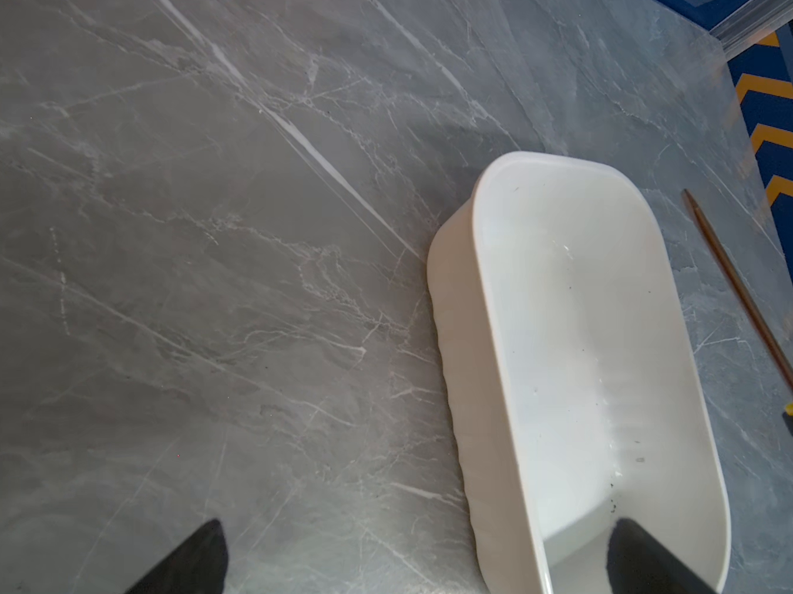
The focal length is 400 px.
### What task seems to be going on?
Unclear; perhaps reaching toward something on the surface

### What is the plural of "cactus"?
Cacti or cactuses

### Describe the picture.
A long white container with rounded corners sits on a grey marble-patterned surface, with a thin brown stick to its right and dark blurry gripper tips at the bottom edge.

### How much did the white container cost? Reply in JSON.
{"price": null, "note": "can't tell from the photo"}

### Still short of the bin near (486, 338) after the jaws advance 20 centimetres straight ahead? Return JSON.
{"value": false}

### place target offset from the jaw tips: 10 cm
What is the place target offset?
The place target offset is 10 cm.

